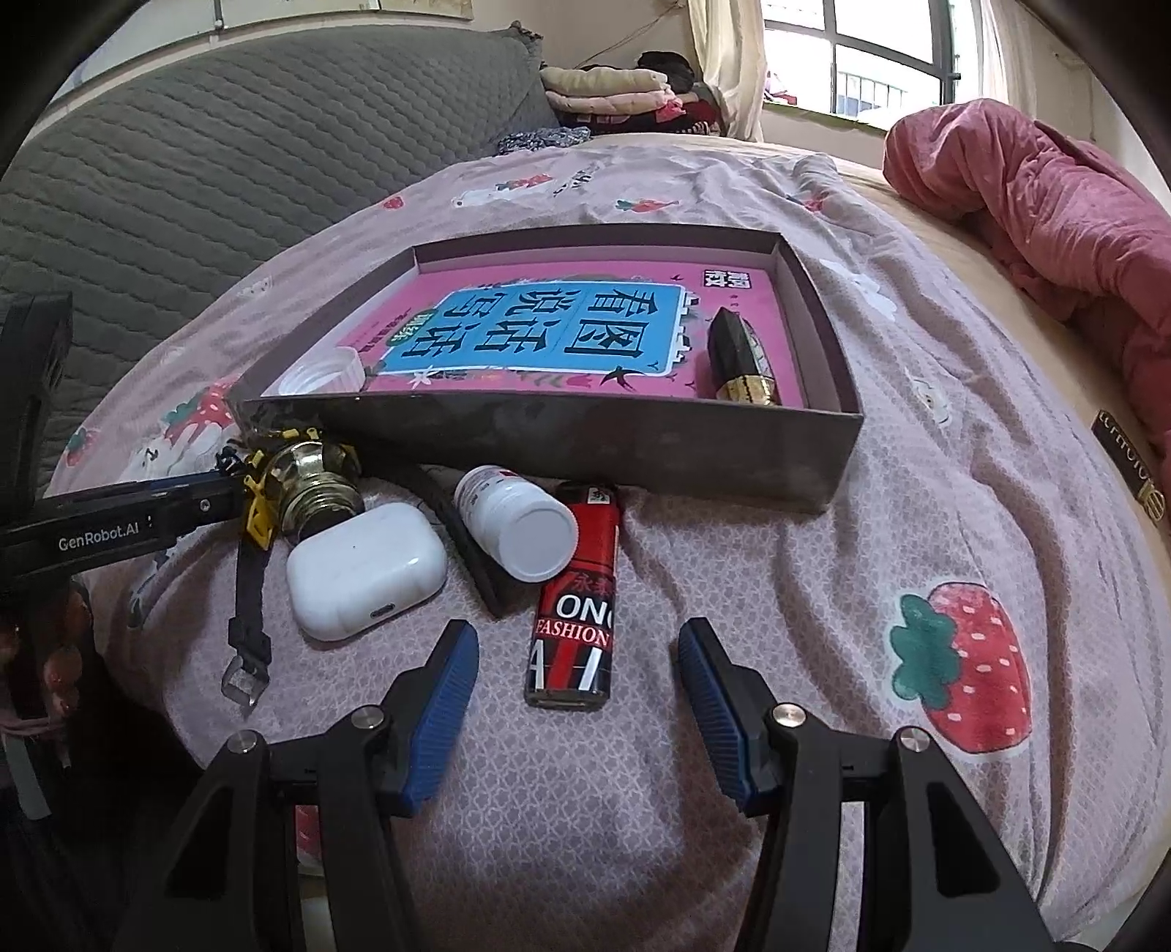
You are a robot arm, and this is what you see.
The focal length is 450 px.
Based on the photo, is the white bottle narrow enough to grip with fingers that open to 3.6cm?
Options: No | Yes
=> Yes
In camera terms, the target is the white bottle at (x=517, y=524): what left/right, up/down and forward/back move should the red lighter at (x=575, y=608) make to get there?
Options: 1.7cm to the left, 2.4cm up, 0.1cm back | 1.7cm to the left, 2.4cm down, 0.1cm back
=> 1.7cm to the left, 2.4cm up, 0.1cm back
